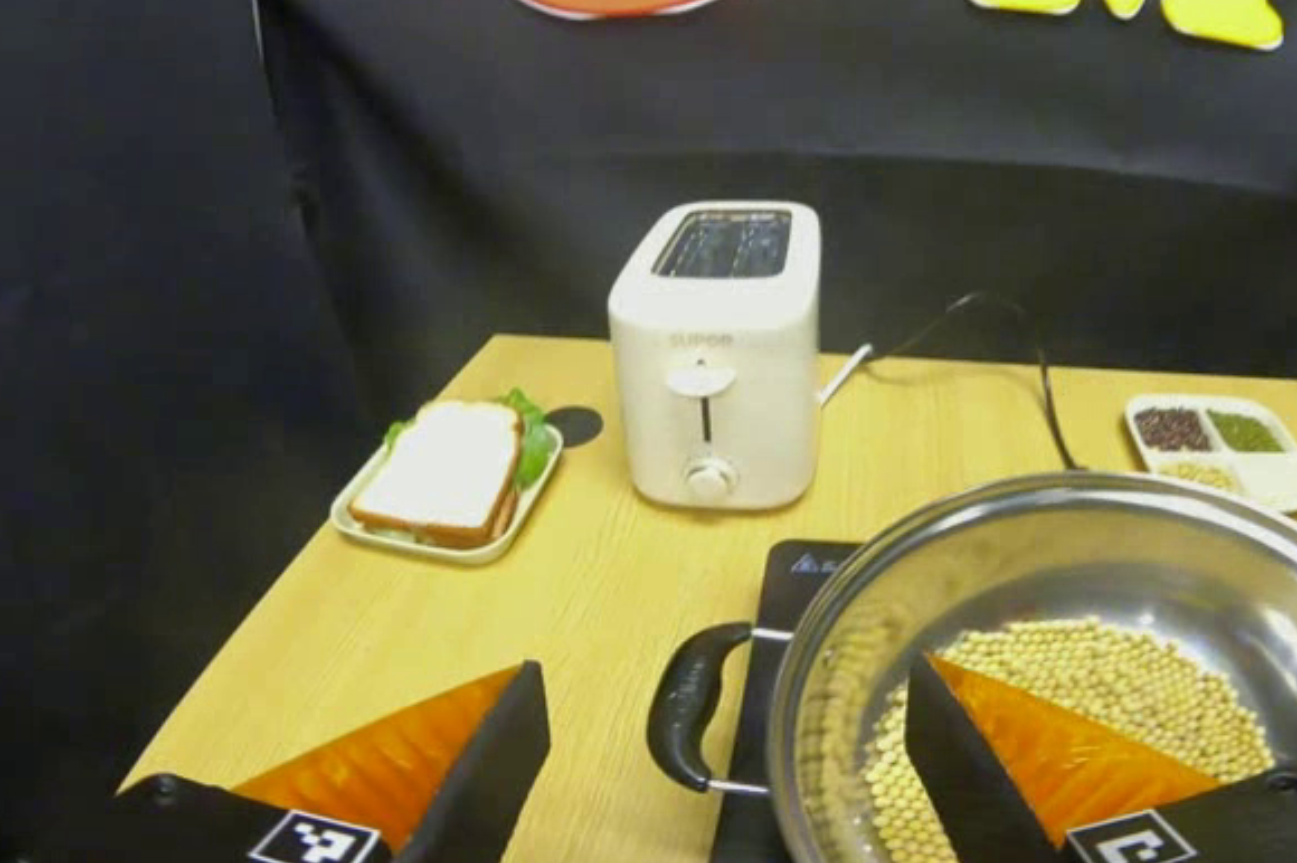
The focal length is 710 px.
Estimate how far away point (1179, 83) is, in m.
0.506
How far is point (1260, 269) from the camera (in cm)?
58.3
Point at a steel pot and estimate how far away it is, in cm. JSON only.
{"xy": [1219, 580], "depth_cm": 27.4}
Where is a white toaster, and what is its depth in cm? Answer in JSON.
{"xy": [716, 356], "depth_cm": 38.7}
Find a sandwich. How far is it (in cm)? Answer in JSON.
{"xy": [443, 475], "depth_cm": 42.0}
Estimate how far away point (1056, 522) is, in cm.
28.9
